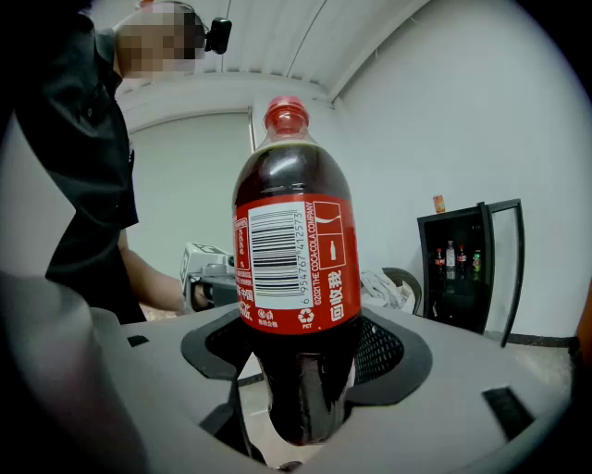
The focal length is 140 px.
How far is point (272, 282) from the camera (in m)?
0.069
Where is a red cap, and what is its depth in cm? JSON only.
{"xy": [299, 109], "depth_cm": 9.2}
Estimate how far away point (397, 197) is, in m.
1.045
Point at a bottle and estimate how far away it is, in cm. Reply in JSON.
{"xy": [294, 232], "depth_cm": 7.0}
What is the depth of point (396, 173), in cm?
100.9
